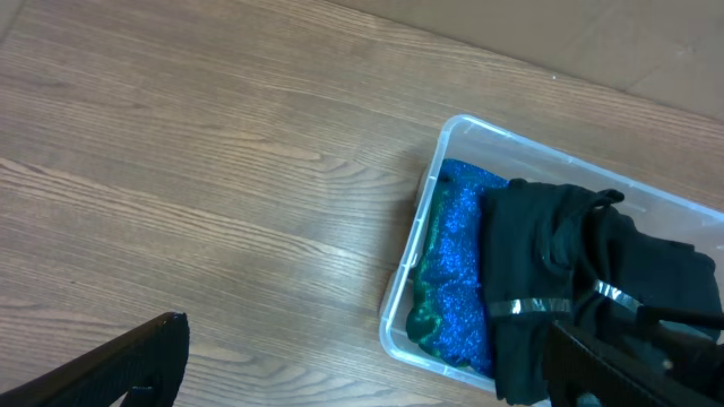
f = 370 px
the container at (473, 141) approach depth from fingertips - 14.4 inches
the container at (473, 141) lateral offset from the jaws - 5.2 inches right
